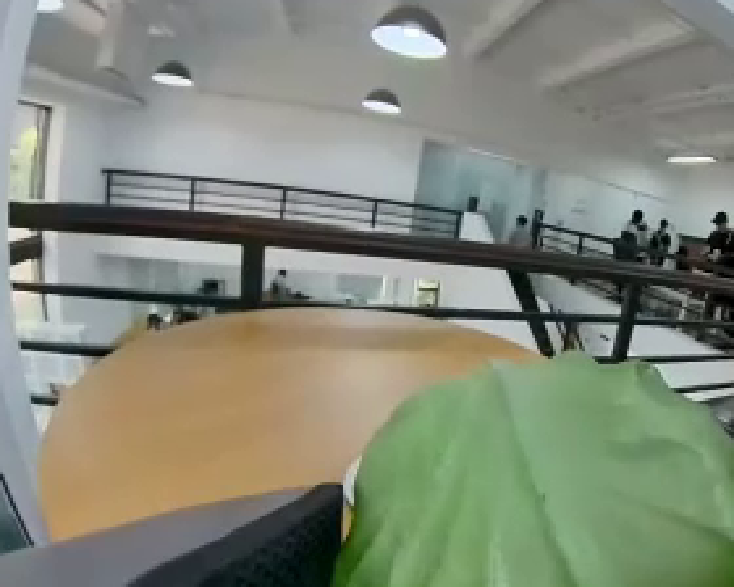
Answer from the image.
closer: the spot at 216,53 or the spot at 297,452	The spot at 297,452.
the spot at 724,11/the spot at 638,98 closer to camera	The spot at 724,11.
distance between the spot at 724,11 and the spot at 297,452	1.98 metres.
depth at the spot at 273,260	6.21 metres.
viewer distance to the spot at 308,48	5.60 metres.
